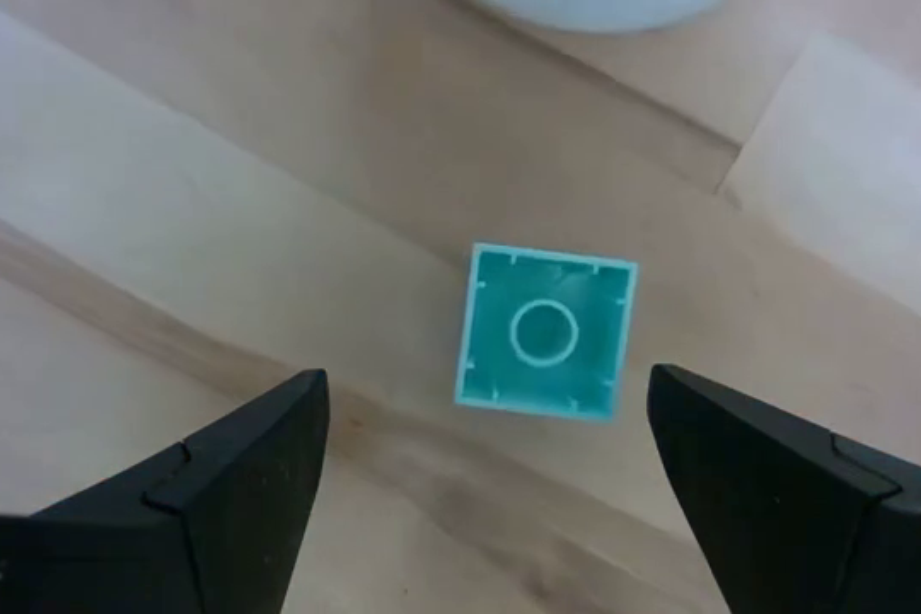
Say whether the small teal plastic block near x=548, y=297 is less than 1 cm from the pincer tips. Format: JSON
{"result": false}
